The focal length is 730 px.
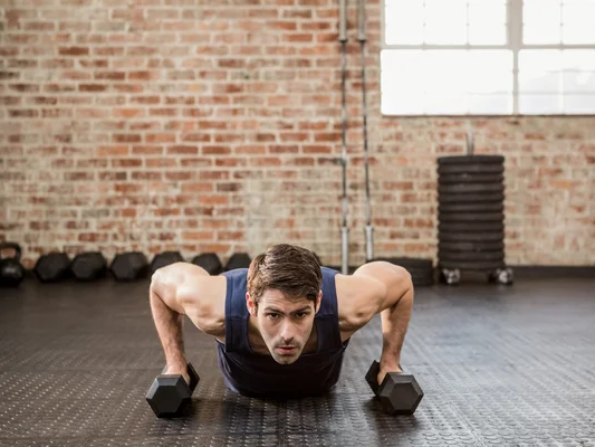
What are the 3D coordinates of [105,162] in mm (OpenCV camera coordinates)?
(-1445, -458, 5497)

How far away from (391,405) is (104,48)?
426cm

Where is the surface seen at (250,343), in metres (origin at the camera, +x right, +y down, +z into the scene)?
(-0.13, 0.32, 1.96)

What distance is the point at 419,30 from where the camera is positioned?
18.0 feet

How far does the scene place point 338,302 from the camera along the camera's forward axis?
195cm

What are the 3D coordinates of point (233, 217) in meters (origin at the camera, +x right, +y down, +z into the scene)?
(-0.48, -0.05, 5.52)

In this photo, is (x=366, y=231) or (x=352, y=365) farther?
(x=366, y=231)

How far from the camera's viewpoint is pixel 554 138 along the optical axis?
5.51 metres

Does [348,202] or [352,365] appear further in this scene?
[348,202]

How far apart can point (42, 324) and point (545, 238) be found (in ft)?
12.1

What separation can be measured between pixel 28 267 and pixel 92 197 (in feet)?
2.35

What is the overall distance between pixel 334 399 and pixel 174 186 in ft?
11.7

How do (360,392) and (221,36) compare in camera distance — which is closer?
(360,392)

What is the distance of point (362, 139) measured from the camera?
5.52 metres

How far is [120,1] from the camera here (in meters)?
5.46

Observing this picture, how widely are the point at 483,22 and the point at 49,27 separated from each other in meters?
3.26

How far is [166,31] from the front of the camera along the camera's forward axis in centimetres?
547

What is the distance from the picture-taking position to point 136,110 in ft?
18.0

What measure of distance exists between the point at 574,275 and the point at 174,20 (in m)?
3.55

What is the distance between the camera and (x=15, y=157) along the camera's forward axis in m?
5.48

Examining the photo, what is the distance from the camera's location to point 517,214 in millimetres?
5514
